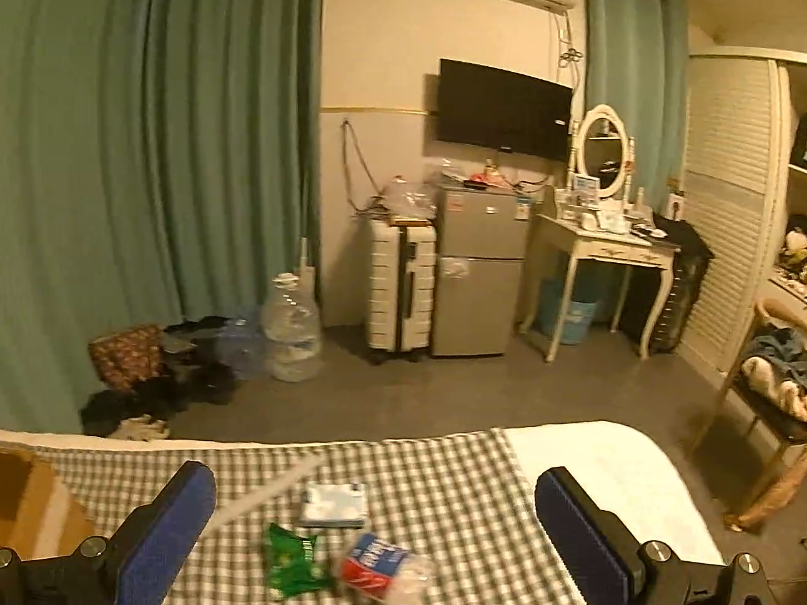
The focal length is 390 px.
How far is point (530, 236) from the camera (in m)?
1.80
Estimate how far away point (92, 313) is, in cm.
125.9
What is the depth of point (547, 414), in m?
1.47
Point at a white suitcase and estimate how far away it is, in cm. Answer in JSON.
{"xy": [403, 252], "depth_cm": 148.7}
